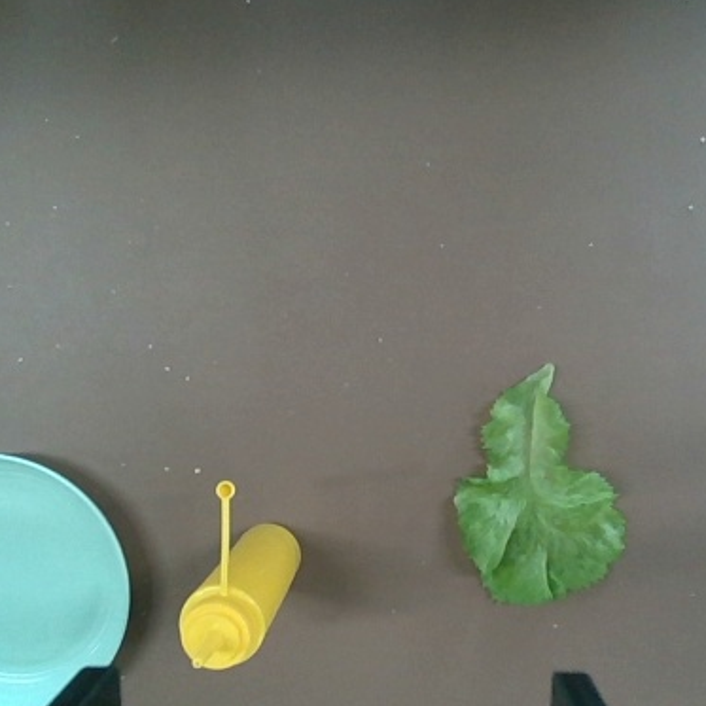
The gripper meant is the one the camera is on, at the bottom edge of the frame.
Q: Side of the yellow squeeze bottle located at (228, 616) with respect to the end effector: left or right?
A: Left.
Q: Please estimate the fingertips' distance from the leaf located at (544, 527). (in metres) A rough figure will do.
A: 0.38 m.
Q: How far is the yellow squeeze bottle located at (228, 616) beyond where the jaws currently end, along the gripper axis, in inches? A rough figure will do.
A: 9 in.
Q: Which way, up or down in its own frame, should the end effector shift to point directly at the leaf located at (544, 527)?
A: Down.
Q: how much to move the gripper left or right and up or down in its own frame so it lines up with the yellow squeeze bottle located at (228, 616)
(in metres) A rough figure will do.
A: Left 0.07 m, down 0.07 m.
